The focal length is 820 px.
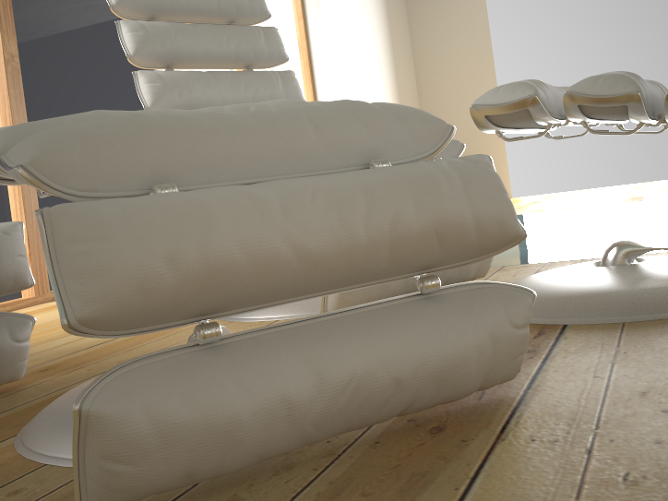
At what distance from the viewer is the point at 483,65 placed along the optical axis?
7.28 meters

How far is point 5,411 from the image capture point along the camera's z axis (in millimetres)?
1318

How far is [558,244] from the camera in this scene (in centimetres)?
274

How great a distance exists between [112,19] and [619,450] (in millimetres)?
3403

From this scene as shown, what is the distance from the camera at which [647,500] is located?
2.21ft

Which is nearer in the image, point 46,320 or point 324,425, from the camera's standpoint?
point 324,425

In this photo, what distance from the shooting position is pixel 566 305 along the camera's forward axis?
145 cm

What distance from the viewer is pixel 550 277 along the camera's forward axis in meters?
1.61

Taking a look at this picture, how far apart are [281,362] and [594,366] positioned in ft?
1.62

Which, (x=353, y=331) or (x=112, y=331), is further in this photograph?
(x=353, y=331)

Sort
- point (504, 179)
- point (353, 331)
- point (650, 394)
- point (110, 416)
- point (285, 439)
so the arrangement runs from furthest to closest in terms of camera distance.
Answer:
point (504, 179), point (650, 394), point (353, 331), point (285, 439), point (110, 416)

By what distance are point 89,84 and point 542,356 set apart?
281 centimetres

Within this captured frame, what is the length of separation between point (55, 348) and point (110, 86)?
6.54 feet

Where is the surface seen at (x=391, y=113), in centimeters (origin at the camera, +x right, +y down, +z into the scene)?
(8, -18, 105)

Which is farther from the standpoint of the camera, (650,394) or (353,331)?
(650,394)

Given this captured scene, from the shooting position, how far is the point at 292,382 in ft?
2.70

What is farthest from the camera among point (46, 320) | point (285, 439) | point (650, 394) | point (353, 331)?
point (46, 320)

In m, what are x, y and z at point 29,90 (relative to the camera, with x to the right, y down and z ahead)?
(-1.20, -0.63, 3.17)

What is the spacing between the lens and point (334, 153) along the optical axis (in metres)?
0.99

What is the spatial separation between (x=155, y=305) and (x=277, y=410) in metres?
0.16

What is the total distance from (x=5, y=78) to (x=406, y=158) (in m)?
2.46

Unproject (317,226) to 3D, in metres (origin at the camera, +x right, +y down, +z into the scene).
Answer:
(-0.02, -0.02, 0.84)

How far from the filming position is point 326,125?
0.99 metres
